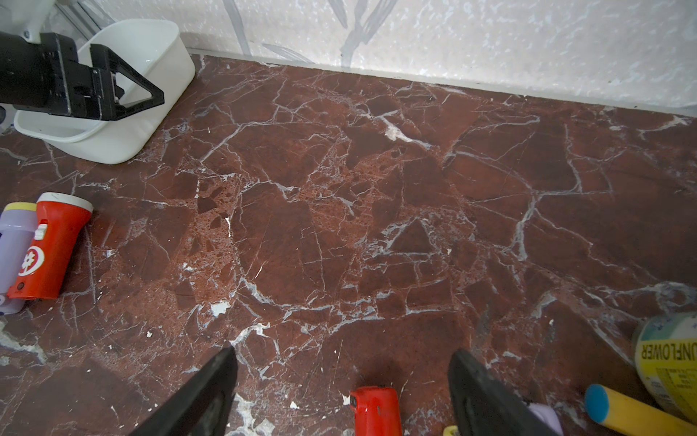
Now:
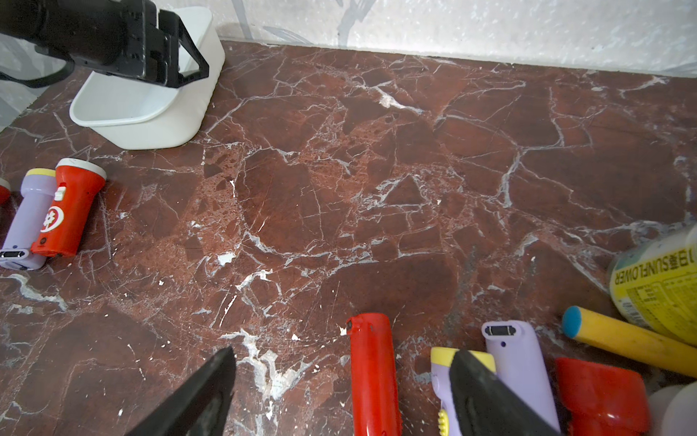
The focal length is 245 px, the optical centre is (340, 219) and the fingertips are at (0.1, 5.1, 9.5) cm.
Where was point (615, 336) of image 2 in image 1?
[648, 427]
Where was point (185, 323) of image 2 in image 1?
[174, 384]
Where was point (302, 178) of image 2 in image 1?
[302, 218]
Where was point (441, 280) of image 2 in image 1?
[452, 343]
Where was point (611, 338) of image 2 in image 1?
[643, 429]
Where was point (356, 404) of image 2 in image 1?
out of view
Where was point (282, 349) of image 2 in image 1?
[279, 419]
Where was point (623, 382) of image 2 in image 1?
out of view
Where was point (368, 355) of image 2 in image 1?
out of view
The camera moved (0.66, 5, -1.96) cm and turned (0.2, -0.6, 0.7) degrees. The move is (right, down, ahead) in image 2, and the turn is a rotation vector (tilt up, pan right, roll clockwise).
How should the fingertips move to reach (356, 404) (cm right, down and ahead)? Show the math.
In image 1: out of view, so can't triangulate
Depth ≈ 18.7 cm
Right of the camera ≈ 1.3 cm
Down from the camera ≈ 13.2 cm
Offset = (right, down, depth) − fingertips = (1.3, 13.2, 18.7) − (0.1, 5.1, 9.5) = (1.2, 8.1, 9.2) cm
Would the fingertips close on that exact spot? no
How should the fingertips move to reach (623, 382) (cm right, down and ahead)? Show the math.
In image 1: out of view, so can't triangulate
Depth ≈ 16.3 cm
Right of the camera ≈ 18.9 cm
Down from the camera ≈ 10.1 cm
Offset = (right, down, depth) − fingertips = (18.9, 10.1, 16.3) − (0.1, 5.1, 9.5) = (18.8, 5.0, 6.8) cm
Would the fingertips close on that exact spot? no
